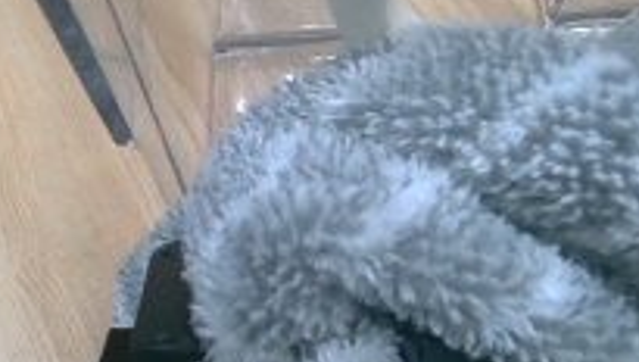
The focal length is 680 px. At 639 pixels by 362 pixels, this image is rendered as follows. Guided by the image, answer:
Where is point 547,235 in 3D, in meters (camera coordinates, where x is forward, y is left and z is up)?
(0.087, -0.027, -0.007)

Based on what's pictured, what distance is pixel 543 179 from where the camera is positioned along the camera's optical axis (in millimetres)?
86

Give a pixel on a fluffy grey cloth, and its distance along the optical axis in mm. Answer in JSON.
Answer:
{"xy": [531, 220], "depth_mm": 86}

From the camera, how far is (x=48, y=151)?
0.193m

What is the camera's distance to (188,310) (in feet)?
0.263

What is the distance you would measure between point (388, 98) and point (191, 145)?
113mm

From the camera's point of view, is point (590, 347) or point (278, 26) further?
point (278, 26)

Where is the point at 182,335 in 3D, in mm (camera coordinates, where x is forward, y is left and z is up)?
(75, 16, -18)

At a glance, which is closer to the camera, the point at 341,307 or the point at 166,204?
the point at 341,307

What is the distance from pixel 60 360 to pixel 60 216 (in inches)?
1.63

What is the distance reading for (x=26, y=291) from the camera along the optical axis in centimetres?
17.4

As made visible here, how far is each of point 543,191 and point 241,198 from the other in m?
0.036

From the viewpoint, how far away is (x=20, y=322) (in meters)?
0.169

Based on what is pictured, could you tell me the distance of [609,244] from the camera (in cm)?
8.6

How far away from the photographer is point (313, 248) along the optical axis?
3.16 inches

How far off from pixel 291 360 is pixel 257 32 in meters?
0.151

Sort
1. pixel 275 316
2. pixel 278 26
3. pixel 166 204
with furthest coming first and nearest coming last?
pixel 278 26 → pixel 166 204 → pixel 275 316

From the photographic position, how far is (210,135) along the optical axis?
0.195 metres
